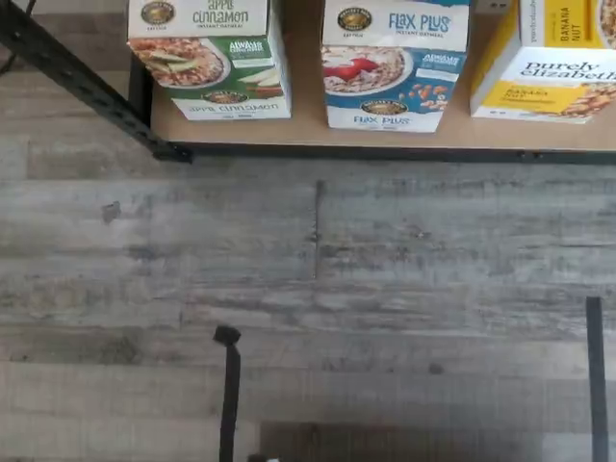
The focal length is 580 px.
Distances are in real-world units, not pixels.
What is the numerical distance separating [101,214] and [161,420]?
0.285m

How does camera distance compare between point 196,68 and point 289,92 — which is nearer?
point 196,68

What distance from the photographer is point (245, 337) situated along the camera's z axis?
2.491ft

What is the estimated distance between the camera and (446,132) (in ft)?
2.262

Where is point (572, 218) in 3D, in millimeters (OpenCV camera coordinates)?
(325, -30, 742)

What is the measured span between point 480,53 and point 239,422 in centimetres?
54.1

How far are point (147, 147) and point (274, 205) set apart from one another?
0.576 feet

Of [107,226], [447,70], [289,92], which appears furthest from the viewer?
[107,226]

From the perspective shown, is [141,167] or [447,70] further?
[141,167]

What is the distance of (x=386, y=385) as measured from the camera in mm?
740

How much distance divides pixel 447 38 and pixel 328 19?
0.332 ft

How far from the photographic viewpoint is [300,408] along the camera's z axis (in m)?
0.746

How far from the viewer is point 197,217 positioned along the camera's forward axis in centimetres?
77.9

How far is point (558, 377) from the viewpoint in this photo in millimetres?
724

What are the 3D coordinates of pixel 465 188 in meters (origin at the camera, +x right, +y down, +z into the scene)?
(0.194, -0.069, 0.755)

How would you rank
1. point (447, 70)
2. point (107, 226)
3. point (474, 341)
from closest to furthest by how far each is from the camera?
point (447, 70)
point (474, 341)
point (107, 226)

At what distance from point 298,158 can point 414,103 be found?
0.219 meters

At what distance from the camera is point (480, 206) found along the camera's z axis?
0.752 meters

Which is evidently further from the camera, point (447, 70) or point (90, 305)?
point (90, 305)

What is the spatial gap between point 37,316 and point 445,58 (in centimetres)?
61.9

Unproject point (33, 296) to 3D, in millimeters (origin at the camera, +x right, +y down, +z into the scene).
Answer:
(-381, 74, 787)

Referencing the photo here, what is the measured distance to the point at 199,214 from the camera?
779 mm

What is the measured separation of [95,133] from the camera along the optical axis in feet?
2.629
